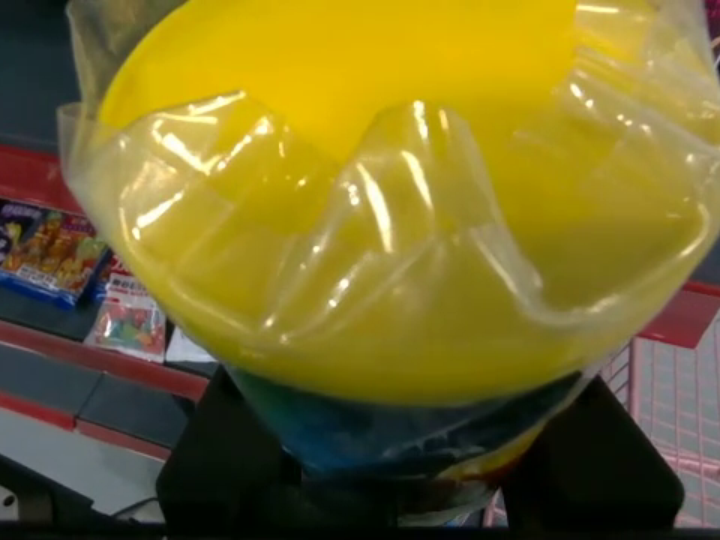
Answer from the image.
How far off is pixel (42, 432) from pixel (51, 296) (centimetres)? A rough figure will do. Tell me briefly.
Around 54 cm, point to point.

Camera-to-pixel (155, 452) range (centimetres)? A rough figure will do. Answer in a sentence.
Pixel (155, 452) sits about 105 cm away.

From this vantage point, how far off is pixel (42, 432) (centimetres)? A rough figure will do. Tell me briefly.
Somewhere near 109 cm.

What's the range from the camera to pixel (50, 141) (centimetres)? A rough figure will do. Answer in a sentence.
It's 33 cm away.

